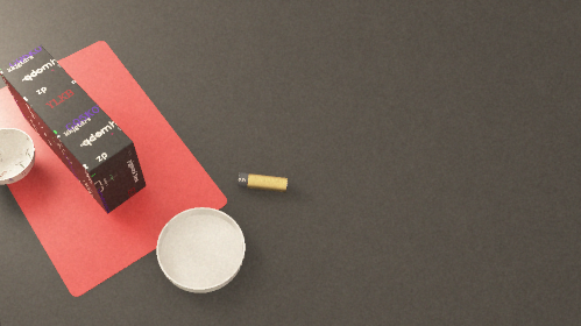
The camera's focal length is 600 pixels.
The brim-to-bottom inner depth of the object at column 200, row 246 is 1.6 cm.
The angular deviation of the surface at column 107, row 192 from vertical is 0°.
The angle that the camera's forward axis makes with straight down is 31°.
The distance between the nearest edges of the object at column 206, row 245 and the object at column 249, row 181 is 5.2 cm.
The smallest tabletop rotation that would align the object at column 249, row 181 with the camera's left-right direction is 6°.
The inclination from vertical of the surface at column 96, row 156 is 90°.
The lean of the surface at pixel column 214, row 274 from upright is 90°.
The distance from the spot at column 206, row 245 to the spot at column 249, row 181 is 11.1 cm.
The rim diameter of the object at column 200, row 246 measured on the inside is 11.4 cm.
